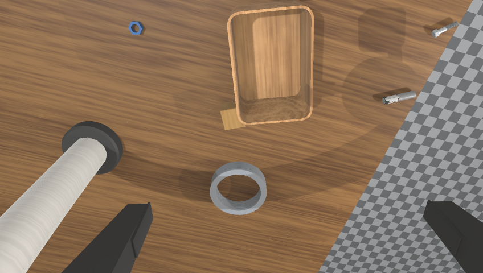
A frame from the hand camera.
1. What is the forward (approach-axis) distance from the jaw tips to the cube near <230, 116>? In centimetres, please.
Roughly 33.0 centimetres
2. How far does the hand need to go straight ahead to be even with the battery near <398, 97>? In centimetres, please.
Roughly 35.0 centimetres
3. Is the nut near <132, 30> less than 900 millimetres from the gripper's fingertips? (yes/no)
Yes
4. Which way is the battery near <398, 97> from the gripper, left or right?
Right
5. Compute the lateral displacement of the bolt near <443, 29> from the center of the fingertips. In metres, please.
0.246 metres right
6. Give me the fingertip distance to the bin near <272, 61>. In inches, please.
Roughly 14.1 inches
